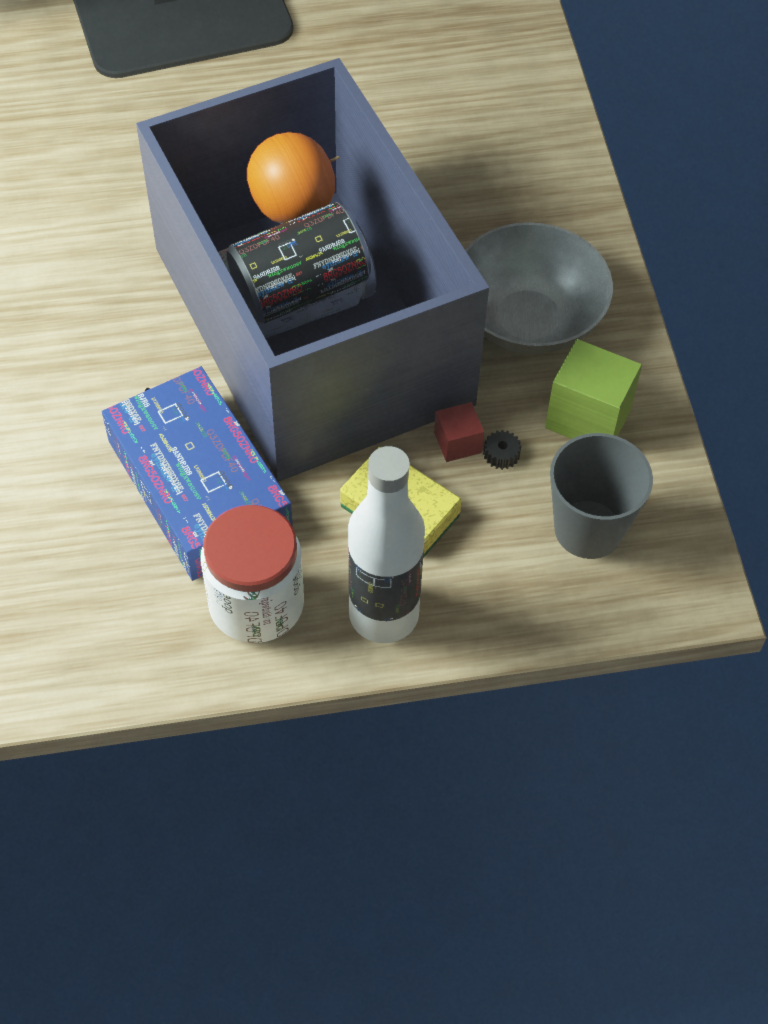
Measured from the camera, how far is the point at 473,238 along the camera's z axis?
5.177 ft

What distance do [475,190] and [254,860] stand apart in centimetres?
93.1

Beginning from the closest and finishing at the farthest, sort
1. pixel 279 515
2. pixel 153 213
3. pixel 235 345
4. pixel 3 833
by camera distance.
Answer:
pixel 279 515
pixel 235 345
pixel 153 213
pixel 3 833

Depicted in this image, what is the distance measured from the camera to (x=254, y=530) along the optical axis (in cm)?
127.9

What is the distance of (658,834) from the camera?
2080 millimetres

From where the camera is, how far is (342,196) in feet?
5.211

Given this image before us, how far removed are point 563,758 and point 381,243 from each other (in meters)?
0.880

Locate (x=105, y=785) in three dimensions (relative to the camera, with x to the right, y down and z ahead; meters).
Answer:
(-0.369, 0.362, 2.104)

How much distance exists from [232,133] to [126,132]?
0.724ft

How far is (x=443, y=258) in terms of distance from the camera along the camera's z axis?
137.8cm

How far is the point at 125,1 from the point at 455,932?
118.3cm

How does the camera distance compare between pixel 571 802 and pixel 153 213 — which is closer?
pixel 153 213

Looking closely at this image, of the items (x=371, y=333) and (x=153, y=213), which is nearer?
(x=371, y=333)

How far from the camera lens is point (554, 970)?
6.513 feet

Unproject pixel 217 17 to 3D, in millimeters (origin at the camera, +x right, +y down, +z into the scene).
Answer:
(-181, -537, 1724)

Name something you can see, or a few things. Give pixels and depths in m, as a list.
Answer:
- box (189, 460): 1.375 m
- block (458, 432): 1.414 m

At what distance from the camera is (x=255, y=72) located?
1695 millimetres

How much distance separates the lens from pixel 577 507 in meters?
1.411
